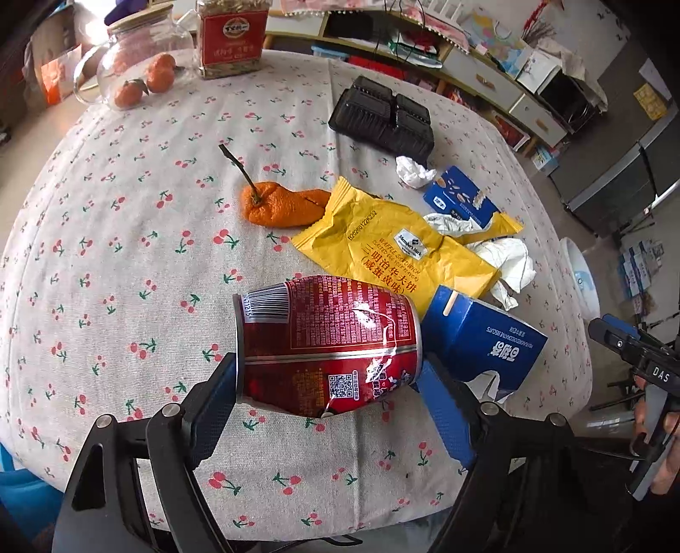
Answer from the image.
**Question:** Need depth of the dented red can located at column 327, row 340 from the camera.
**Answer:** 10.2 centimetres

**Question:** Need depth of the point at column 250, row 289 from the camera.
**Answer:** 15.1 centimetres

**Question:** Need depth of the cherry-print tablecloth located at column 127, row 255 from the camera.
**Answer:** 13.7 centimetres

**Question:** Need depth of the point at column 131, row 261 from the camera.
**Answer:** 13.7 centimetres

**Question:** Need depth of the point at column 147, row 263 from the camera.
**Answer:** 14.0 centimetres

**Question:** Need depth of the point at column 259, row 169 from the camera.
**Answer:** 18.8 centimetres

